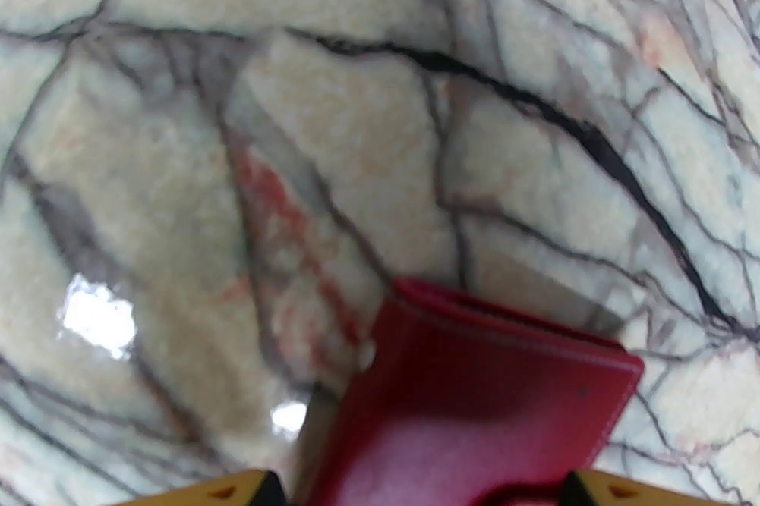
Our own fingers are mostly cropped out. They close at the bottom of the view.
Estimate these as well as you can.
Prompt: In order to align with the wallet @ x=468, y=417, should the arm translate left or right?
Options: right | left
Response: right

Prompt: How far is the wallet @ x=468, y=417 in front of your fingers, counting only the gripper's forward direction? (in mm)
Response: 12 mm

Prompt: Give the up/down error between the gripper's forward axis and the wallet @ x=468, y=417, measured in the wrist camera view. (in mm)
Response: 5 mm up

